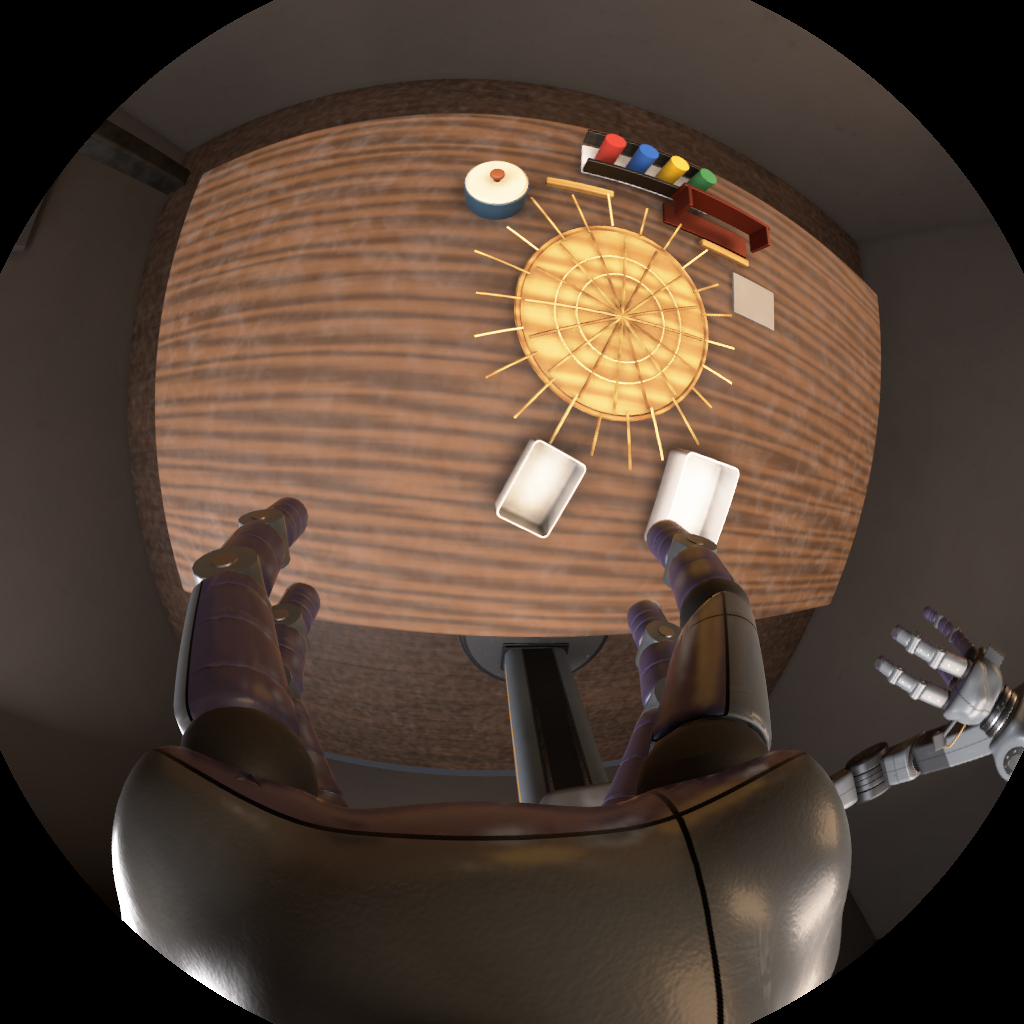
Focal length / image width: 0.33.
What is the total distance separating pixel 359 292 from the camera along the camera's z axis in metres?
0.426

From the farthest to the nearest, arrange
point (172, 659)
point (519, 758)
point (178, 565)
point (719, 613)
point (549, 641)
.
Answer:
point (172, 659), point (549, 641), point (519, 758), point (178, 565), point (719, 613)

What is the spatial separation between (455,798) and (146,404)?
3041 millimetres

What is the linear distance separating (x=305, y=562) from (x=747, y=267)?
3.456 ft

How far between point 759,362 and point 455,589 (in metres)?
0.744

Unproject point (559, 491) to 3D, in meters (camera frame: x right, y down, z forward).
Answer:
(0.077, -0.033, 0.551)

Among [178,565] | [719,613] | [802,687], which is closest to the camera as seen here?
[719,613]

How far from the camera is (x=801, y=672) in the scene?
5.779 feet

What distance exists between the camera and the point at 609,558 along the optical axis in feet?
1.973

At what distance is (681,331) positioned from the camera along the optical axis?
1.551 feet

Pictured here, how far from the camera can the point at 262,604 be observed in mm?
63

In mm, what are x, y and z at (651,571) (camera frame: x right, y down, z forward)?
(272, 116, 619)

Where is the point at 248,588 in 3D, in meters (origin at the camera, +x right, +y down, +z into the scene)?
(-0.062, 0.018, 0.062)

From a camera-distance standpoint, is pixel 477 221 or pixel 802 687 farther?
pixel 802 687

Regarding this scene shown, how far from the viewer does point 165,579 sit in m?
1.278

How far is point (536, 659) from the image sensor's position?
3.777 feet

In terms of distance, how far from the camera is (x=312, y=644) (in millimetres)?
1461

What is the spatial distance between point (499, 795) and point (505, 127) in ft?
9.888

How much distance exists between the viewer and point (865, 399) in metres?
0.548

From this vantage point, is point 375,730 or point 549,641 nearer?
point 549,641

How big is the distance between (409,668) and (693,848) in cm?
178.2

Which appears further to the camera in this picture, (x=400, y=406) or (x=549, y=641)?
(x=549, y=641)

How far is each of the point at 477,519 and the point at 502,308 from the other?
342mm
